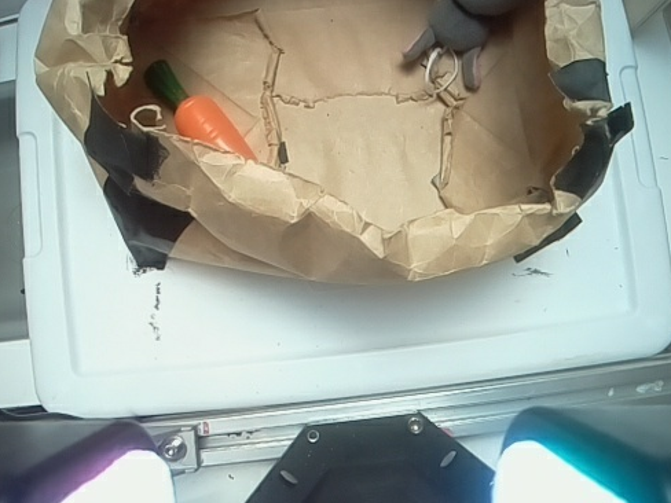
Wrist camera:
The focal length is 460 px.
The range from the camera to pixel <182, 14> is 30 cm.
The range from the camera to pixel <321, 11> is 31 cm.
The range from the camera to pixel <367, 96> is 30 cm.
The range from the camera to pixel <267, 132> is 30 cm.
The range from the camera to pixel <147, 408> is 28 cm.
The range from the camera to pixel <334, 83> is 30 cm.
